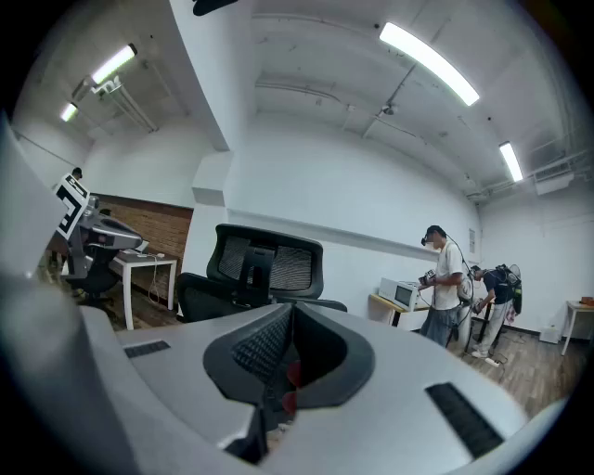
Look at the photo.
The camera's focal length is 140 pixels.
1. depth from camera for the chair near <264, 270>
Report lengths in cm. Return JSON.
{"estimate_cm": 30.7}
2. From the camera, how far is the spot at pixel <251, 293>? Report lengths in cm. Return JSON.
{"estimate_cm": 31.5}
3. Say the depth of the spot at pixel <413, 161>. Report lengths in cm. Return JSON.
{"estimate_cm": 200.6}
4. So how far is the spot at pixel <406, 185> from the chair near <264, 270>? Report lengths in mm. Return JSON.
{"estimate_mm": 2647}
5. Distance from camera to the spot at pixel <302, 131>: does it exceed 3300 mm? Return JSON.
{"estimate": false}
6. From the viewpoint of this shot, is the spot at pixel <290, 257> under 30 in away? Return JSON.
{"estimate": true}
